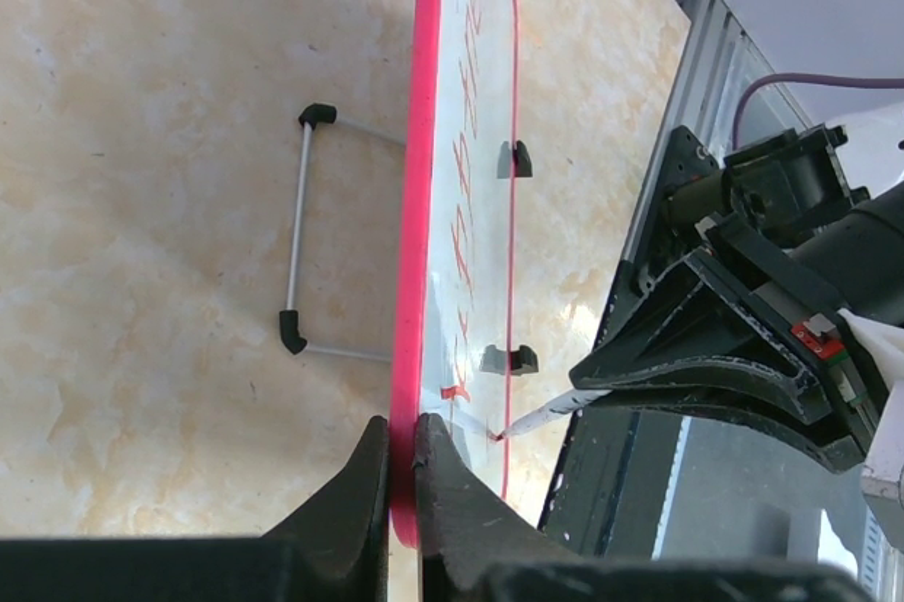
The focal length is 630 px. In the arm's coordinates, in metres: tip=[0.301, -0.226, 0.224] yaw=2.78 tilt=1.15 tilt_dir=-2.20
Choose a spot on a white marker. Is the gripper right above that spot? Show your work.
White marker: pixel (561, 406)
Where the gripper would land: (199, 457)
Gap right in the image ≈ 0.157 m
Gap up in the image ≈ 0.027 m
Image right, in the arm's axes = (cos(yaw), sin(yaw)) = (cos(2.78), sin(2.78)) = (-0.935, 0.354)
Image up, in the arm's axes = (-sin(yaw), cos(yaw)) = (-0.354, -0.935)
Move = gap right × image right + gap up × image up = 0.157 × (-0.935, 0.354) + 0.027 × (-0.354, -0.935) = (-0.156, 0.030) m
Goal = tip + move = (0.301, -0.226) + (-0.156, 0.030) = (0.145, -0.196) m
Length of the move = √((-0.156)² + 0.030²) = 0.159 m
Lined up (within 0.02 m)? 0.159 ≥ 0.02, so no
